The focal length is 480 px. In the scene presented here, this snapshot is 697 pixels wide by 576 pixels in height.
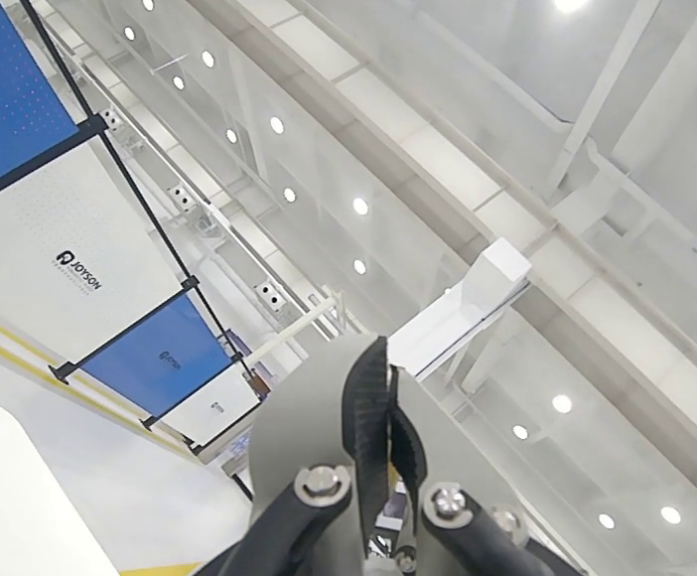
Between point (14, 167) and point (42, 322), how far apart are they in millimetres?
1108

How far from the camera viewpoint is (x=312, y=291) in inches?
288.41

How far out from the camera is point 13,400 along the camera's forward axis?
2.435m

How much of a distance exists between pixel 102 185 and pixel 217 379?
2.620m

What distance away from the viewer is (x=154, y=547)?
2.493 meters

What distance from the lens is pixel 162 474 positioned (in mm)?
3714

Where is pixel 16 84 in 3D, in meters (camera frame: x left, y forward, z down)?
(1.344, 2.174, -0.817)

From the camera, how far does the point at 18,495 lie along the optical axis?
53.5 centimetres

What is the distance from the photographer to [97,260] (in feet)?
10.111

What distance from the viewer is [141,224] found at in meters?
3.122

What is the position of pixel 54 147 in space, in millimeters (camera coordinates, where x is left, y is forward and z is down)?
(1359, 2455, -640)

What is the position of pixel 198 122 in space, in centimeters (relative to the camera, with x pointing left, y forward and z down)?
(236.8, 840.1, -258.3)

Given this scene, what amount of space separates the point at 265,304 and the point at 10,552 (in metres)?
6.605

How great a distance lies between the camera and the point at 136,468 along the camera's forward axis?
324.8 cm

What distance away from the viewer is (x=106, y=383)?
3.916 m
